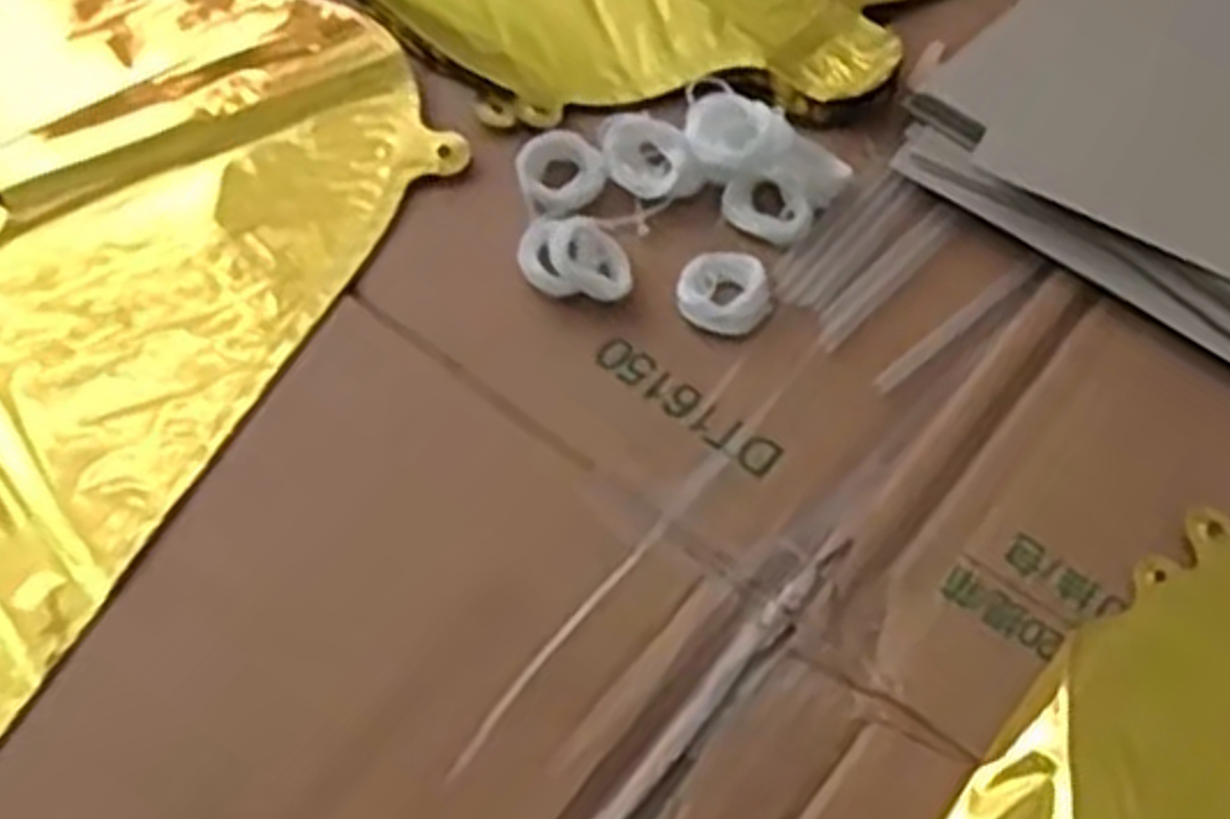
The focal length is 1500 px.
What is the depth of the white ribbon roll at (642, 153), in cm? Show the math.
Endpoints: (604, 161), (694, 161)
Physical size ≈ 2.8 cm
Size in the image = 694 − 604 = 90 px
Distance from the camera = focal length × physical size / size in the image = 1500 × 2.8 / 90 = 46.7 cm
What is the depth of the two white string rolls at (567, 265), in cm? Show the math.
Endpoints: (516, 260), (630, 260)
Physical size ≈ 3.5 cm
Size in the image = 630 − 516 = 114 px
Distance from the camera = focal length × physical size / size in the image = 1500 × 3.5 / 114 = 46.1 cm
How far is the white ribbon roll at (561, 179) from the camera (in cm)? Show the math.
Endpoints: (516, 173), (607, 173)
Physical size ≈ 2.9 cm
Size in the image = 607 − 516 = 91 px
Distance from the camera = focal length × physical size / size in the image = 1500 × 2.9 / 91 = 47.8 cm
